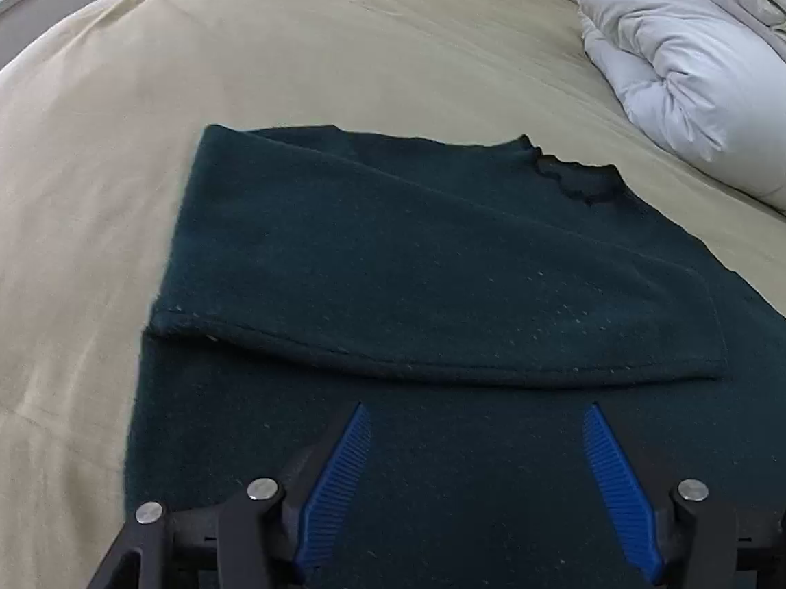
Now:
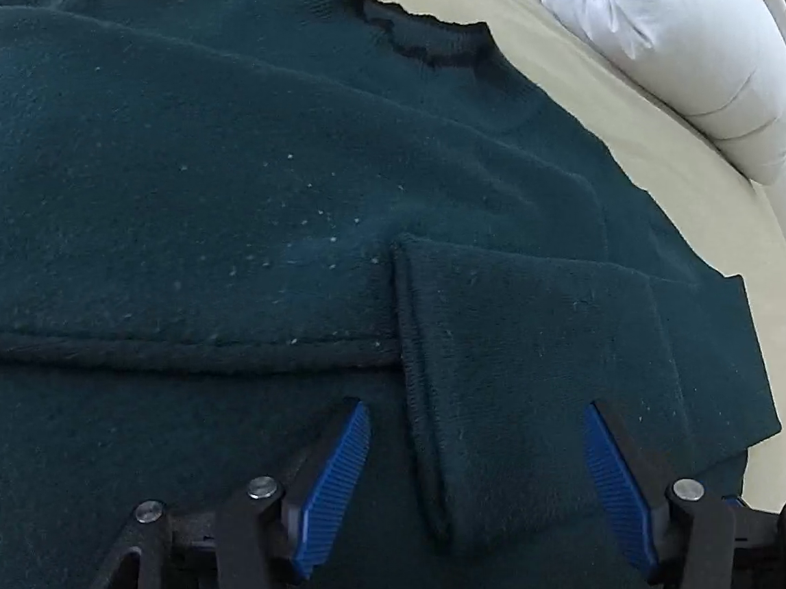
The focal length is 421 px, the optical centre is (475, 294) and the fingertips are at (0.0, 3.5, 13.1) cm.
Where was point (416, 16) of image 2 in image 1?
[567, 164]
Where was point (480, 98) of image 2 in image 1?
[620, 222]
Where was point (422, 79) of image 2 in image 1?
[584, 214]
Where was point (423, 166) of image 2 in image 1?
[608, 275]
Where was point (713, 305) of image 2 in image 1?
out of view
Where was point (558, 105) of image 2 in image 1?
[668, 219]
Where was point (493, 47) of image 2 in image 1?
[623, 185]
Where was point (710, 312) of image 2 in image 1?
out of view
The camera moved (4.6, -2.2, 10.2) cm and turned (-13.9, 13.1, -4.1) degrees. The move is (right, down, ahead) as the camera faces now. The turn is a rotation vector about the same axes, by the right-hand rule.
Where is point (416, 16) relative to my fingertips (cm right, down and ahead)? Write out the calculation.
Same point in image 1: (567, 164)
Lens distortion: too large to triangulate
Depth: about 19.6 cm
Right of the camera: about -3.2 cm
Down from the camera: about -15.5 cm
From the fingertips = (right, down, depth) - fingertips = (-3.2, -15.5, 19.6) - (0.0, 3.5, 13.1) = (-3.2, -19.0, 6.5) cm
Between the fingers? no
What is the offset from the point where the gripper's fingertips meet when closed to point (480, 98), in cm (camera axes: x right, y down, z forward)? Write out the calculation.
Same point in image 1: (620, 222)
Lens distortion: too large to triangulate
Depth: about 20.4 cm
Right of the camera: about 0.3 cm
Down from the camera: about -10.3 cm
From the fingertips = (right, down, depth) - fingertips = (0.3, -10.3, 20.4) - (0.0, 3.5, 13.1) = (0.3, -13.8, 7.3) cm
Between the fingers? no
